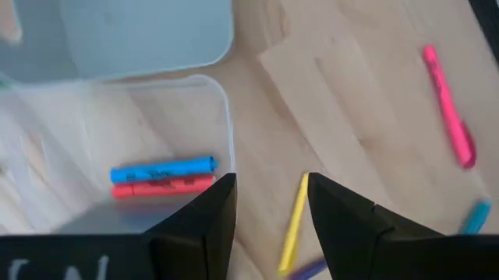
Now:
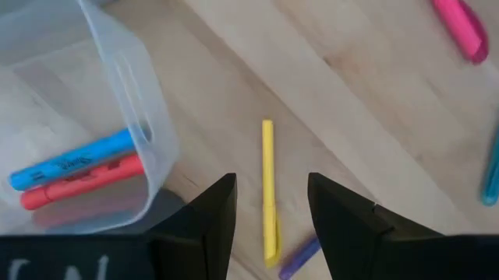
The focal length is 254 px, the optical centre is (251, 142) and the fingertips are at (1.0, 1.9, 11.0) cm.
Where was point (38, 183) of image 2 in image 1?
[128, 181]
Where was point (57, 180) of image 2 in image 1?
[143, 182]
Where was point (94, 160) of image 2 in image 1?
[174, 174]
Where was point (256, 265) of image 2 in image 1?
[271, 274]
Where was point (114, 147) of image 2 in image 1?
[193, 169]
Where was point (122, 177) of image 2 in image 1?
[192, 192]
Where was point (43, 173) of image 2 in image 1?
[134, 175]
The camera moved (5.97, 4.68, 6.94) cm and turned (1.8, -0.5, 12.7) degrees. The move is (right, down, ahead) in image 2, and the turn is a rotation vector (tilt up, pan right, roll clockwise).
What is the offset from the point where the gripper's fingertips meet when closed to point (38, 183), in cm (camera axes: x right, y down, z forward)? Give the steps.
Match in image 1: (128, 181)
Lens distortion: small
Corrected for the turn = (128, 181) rotated by (-1.8, 0.5, -12.7) degrees = (142, 215)
Disparity in x = 142 − 38 = 104 px
Pixels from centre = 142 − 251 = -109 px
Depth = (focal length × move right − pixels from centre × move ahead) / disparity = (254 × 5.97 − (-109) × 6.94) / 104 = (1516.38 − (-756.46)) / 104 = 2272.84 / 104 = 21.9 cm
Right of the camera ≈ -18.7 cm
Down from the camera ≈ 3.6 cm
Offset = (right, down, depth) − fingertips = (-18.7, 3.6, 21.9) − (1.0, 1.9, 11.0) = (-19.7, 1.7, 10.9) cm
Would closing now pinch that exact spot? no
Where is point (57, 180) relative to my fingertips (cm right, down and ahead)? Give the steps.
Match in image 1: (143, 182)
Lens distortion: small
Corrected for the turn = (143, 182) rotated by (-1.8, 0.5, -12.7) degrees = (157, 213)
Disparity in x = 157 − 57 = 100 px
Pixels from centre = 157 − 251 = -94 px
Depth = (focal length × move right − pixels from centre × move ahead) / disparity = (254 × 5.97 − (-94) × 6.94) / 100 = (1516.38 − (-652.36)) / 100 = 2168.74 / 100 = 21.7 cm
Right of the camera ≈ -16.9 cm
Down from the camera ≈ 3.3 cm
Offset = (right, down, depth) − fingertips = (-16.9, 3.3, 21.7) − (1.0, 1.9, 11.0) = (-17.9, 1.4, 10.7) cm
Would closing now pinch that exact spot? no
